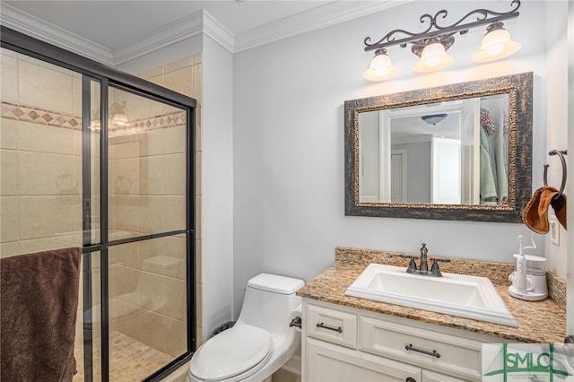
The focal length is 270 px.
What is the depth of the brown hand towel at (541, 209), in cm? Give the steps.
Edge pixels: (543, 186), (543, 234)
Actual size: about 18.2 cm
Apparent size = 234 - 186 = 48 px
Depth = focal length * actual size / apparent size = 270 * 18.2 / 48 = 102.4 cm
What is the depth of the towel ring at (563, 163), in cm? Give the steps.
Edge pixels: (559, 150), (559, 195)
Actual size: about 16.1 cm
Apparent size = 195 - 150 = 45 px
Depth = focal length * actual size / apparent size = 270 * 16.1 / 45 = 96.6 cm
